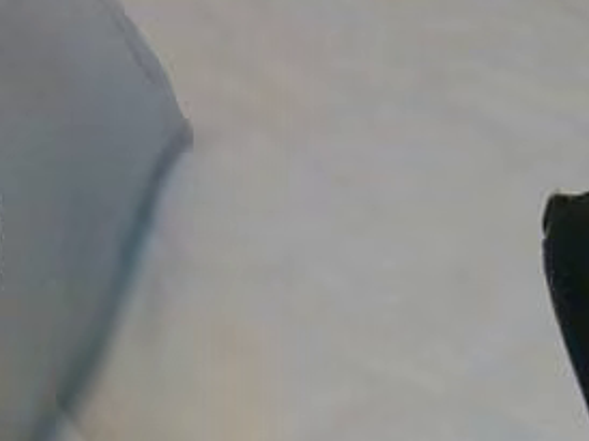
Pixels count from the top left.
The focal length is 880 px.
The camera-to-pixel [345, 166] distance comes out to 51.7 centimeters.
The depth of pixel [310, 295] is 41.7 centimeters.
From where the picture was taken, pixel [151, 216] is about 46.8 centimeters away.
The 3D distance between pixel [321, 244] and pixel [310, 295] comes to 4.2 centimeters.
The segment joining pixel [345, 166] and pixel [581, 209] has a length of 42.1 centimeters.
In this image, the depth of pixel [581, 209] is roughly 9.7 centimeters.
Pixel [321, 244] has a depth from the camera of 45.2 centimeters.
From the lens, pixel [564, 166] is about 52.4 centimeters away.
